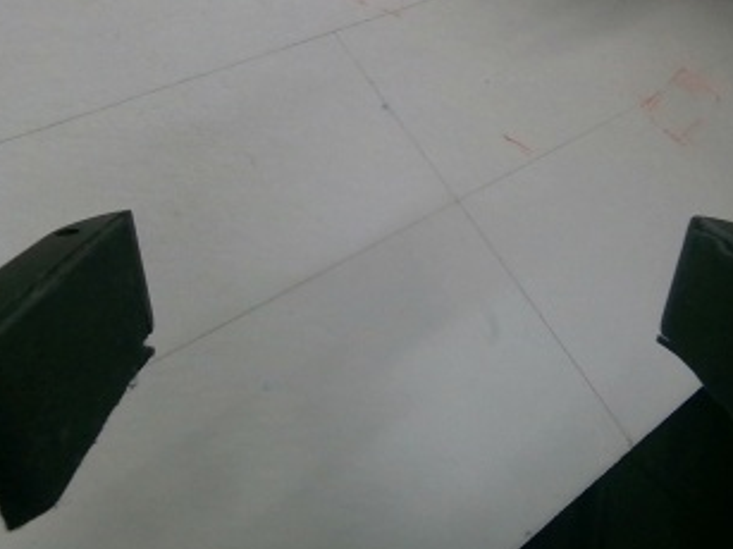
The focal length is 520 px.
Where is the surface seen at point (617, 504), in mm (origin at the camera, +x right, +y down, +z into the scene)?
(83, 77, 169)

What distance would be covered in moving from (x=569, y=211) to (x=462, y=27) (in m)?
0.099

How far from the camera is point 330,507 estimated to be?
153mm

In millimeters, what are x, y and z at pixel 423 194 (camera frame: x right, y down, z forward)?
(22, -31, 200)

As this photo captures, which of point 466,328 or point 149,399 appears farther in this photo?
point 466,328

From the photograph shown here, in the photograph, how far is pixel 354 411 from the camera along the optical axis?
16.5 centimetres

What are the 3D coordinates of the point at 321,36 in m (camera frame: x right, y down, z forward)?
(-0.019, -0.100, 0.220)

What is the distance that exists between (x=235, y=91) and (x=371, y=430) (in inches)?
5.36

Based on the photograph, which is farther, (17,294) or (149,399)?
(149,399)

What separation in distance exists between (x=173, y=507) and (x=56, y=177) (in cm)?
11.4

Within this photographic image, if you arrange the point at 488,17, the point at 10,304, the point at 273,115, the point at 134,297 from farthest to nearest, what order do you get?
the point at 488,17
the point at 273,115
the point at 134,297
the point at 10,304

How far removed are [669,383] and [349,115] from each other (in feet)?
0.523

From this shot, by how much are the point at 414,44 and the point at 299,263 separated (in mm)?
117

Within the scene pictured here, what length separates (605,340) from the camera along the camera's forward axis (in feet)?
0.628

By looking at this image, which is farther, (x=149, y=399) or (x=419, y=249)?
(x=419, y=249)

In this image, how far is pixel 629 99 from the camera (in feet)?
0.789

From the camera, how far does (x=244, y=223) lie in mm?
182

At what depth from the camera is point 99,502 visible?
0.143 m

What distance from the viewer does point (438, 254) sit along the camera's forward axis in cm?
19.2

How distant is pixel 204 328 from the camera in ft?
0.544

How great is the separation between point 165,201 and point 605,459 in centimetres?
17.5

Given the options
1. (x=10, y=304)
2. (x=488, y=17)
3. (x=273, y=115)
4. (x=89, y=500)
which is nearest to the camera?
(x=10, y=304)

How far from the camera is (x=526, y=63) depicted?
0.236 metres
